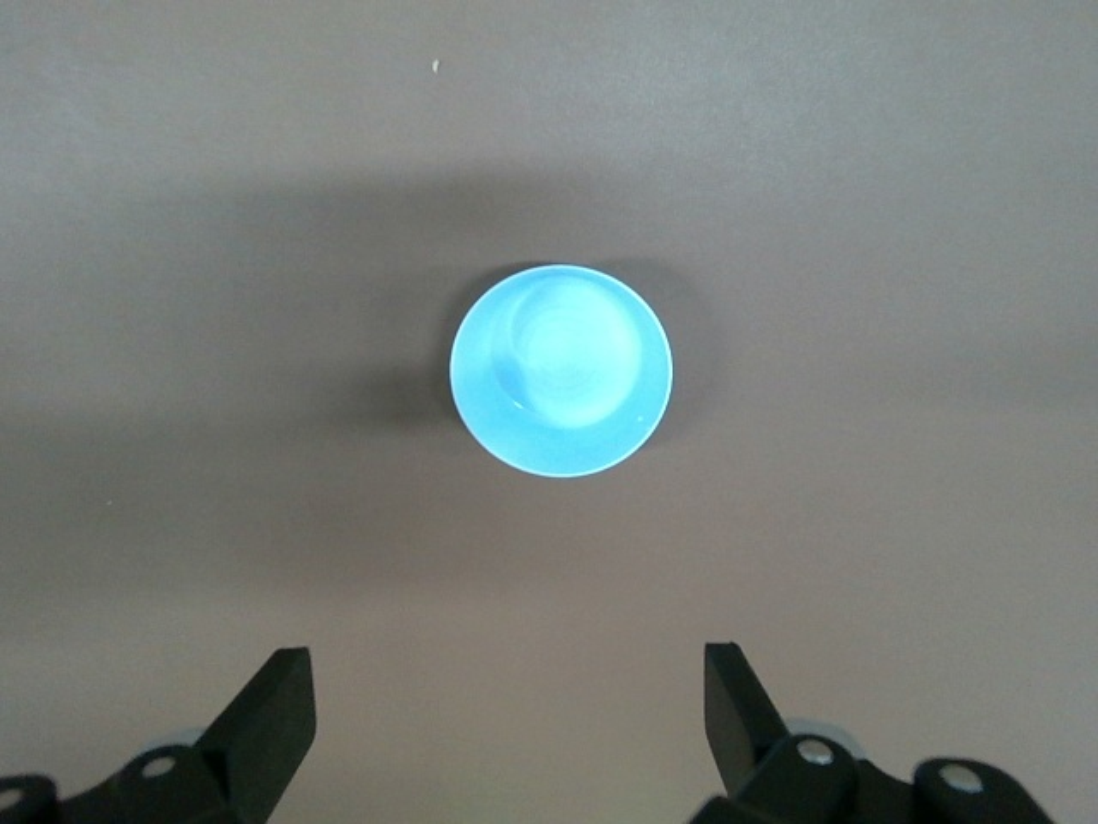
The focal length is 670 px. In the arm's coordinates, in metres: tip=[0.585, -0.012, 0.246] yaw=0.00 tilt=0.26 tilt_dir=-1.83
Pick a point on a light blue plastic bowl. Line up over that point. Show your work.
Light blue plastic bowl: pixel (561, 368)
Going straight down, the gripper lands at: (558, 366)
Offset right in the image ≈ 0.002 m
Offset up in the image ≈ -0.001 m
Image right, in the arm's axes = (cos(yaw), sin(yaw)) = (cos(0.00), sin(0.00)) = (1.000, 0.000)
Image up, in the arm's axes = (-sin(yaw), cos(yaw)) = (0.000, 1.000)
Move = offset right × image right + offset up × image up = 0.002 × (1.000, 0.000) + (-0.001) × (0.000, 1.000) = (0.002, -0.001) m
Goal = tip + move = (0.585, -0.012) + (0.002, -0.001) = (0.587, -0.013) m
Distance to move = √(0.002² + (-0.001)²) = 0.002 m
Already lined up (within 0.02 m)? 0.002 < 0.02, so yes
